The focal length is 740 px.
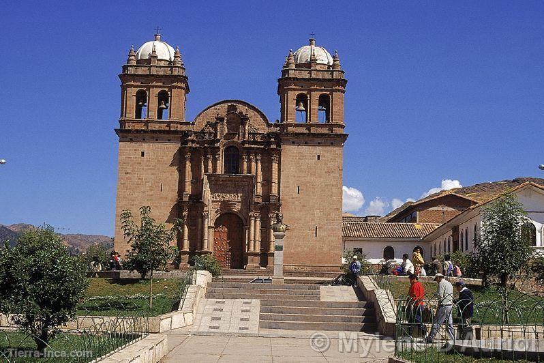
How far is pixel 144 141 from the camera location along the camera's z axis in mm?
39625

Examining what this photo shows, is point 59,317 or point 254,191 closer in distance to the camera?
point 59,317

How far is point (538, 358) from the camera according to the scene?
12.2 m

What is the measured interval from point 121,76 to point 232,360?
28848 millimetres

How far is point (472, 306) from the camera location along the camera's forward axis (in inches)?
648

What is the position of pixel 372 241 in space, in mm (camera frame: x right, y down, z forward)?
(6860, 4116, 50344)

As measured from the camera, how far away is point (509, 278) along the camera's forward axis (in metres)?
25.5

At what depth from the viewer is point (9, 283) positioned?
48.6 feet

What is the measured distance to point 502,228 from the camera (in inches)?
985

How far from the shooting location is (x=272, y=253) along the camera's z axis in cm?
3884

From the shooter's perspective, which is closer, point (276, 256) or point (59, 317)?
point (59, 317)

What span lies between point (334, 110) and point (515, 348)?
2849cm

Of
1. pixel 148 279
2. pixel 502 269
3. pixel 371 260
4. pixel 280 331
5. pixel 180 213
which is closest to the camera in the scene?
pixel 280 331

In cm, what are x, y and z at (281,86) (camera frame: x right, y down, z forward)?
(51, -530, 4109)

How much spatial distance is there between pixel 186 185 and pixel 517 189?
16.7 m

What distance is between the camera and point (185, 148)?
3953 cm

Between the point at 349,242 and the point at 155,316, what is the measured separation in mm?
31971

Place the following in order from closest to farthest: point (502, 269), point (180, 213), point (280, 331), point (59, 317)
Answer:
point (59, 317), point (280, 331), point (502, 269), point (180, 213)

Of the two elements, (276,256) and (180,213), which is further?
(180,213)

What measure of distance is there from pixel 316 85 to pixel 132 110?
1015 cm

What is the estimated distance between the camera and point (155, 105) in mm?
40062

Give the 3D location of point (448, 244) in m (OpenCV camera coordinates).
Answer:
(10.72, 3.83, 44.88)

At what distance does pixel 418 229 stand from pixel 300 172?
16.2 m
